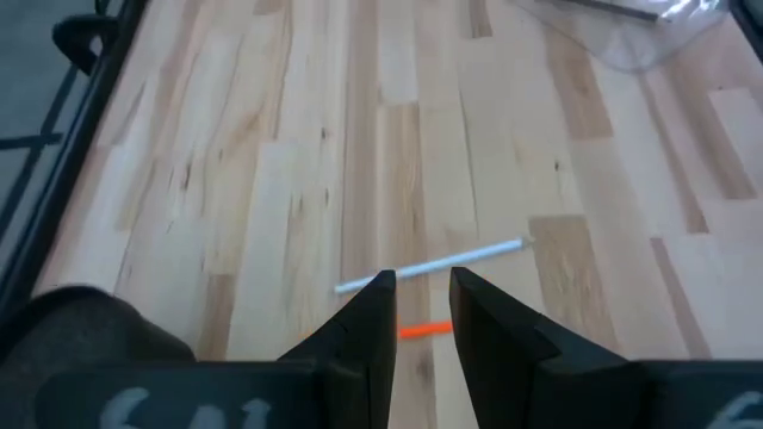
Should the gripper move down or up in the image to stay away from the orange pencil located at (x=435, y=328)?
Up.
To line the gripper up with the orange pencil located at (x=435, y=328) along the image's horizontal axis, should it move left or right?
Right.
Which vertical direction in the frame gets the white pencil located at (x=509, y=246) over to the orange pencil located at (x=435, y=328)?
Down.
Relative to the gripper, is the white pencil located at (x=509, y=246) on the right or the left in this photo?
Right.
